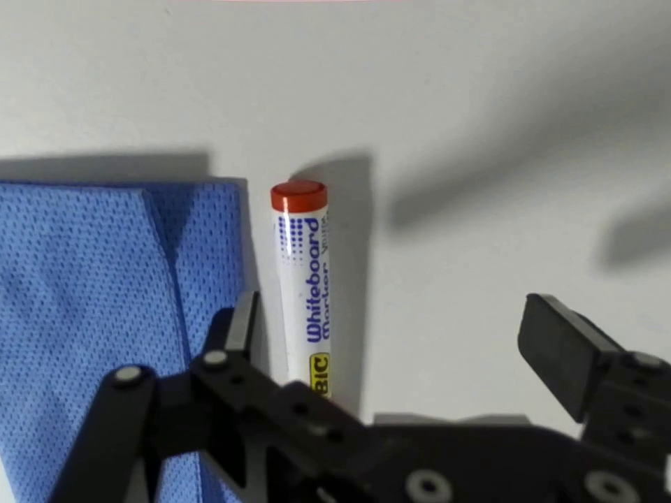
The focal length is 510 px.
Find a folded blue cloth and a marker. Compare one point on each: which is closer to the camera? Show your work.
Folded blue cloth: at (35, 293), depth ≈ 21.4 cm
Marker: at (302, 279), depth ≈ 18.4 cm
Compare the depths: 18.4 < 21.4
Closer: marker
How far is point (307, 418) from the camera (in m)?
0.091
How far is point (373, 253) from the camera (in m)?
0.199
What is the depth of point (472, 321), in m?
0.205
